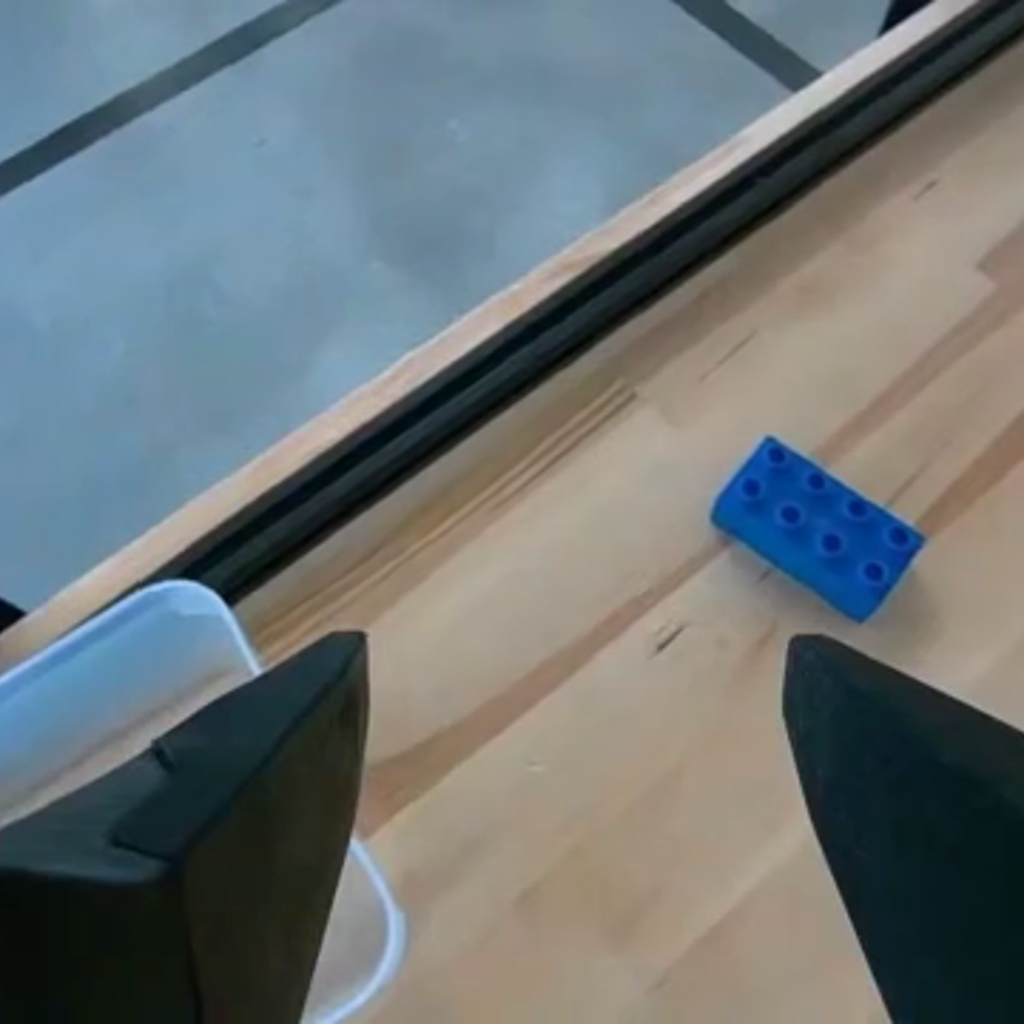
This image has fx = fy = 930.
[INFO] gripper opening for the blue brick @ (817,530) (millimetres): 37
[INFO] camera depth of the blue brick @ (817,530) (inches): 12
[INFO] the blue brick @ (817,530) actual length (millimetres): 63
